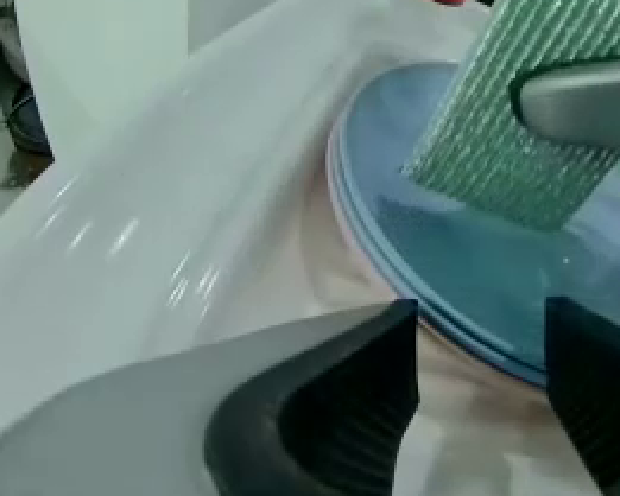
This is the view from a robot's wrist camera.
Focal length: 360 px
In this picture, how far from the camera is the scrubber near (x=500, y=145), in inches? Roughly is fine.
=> It's 5 inches away.
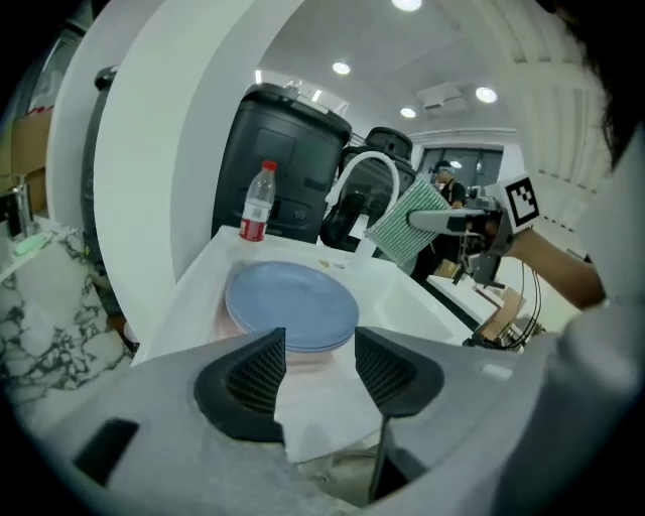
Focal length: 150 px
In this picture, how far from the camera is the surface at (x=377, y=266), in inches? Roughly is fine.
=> It's 24 inches away.
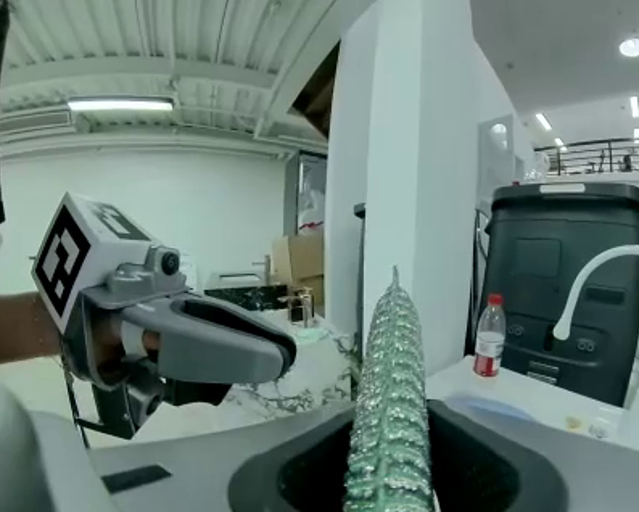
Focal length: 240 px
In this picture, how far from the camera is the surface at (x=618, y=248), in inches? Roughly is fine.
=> It's 7 inches away.
